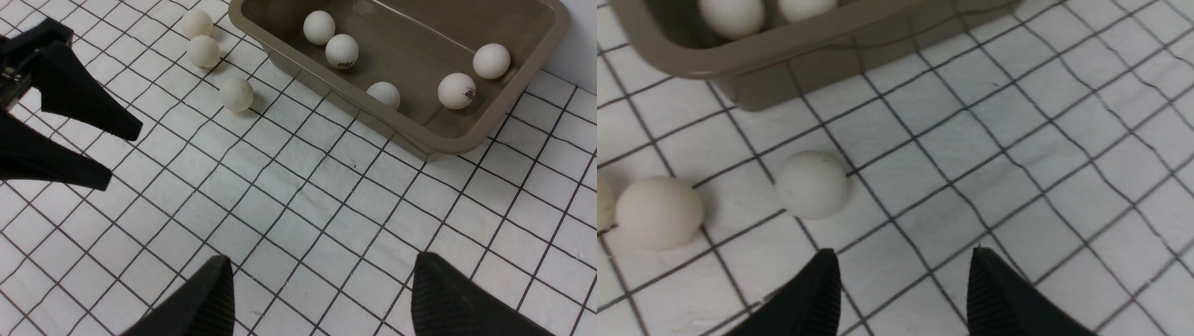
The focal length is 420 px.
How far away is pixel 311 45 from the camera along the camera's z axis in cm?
54.6

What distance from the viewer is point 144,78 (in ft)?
1.765

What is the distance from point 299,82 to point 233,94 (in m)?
0.087

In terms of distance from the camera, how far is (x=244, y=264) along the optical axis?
42.9cm

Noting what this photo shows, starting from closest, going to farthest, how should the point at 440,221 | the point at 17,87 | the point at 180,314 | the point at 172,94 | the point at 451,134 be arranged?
1. the point at 180,314
2. the point at 17,87
3. the point at 440,221
4. the point at 451,134
5. the point at 172,94

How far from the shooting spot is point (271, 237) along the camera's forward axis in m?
0.440

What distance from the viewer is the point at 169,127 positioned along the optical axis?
1.652ft

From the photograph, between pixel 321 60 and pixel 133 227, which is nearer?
pixel 133 227

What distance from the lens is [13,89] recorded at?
27.8cm

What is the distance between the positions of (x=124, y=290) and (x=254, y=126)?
0.729 ft

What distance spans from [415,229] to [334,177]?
102 millimetres

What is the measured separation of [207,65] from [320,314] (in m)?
0.328

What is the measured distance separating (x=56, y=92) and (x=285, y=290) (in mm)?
259

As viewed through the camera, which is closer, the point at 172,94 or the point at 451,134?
the point at 451,134

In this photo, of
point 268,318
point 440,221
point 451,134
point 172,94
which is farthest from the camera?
point 172,94

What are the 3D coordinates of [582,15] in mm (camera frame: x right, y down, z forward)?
(283, -165, 437)

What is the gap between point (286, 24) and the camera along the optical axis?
0.539 m

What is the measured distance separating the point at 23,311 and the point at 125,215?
132mm

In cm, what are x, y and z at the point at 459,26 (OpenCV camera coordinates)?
(18.7, -18.3, 52.2)

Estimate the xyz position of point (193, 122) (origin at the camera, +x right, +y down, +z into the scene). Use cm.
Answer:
(-13.7, -6.3, 50.5)

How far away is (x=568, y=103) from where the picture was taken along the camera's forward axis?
1.613ft

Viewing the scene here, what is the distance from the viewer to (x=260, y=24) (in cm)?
50.4

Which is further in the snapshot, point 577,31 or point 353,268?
point 577,31
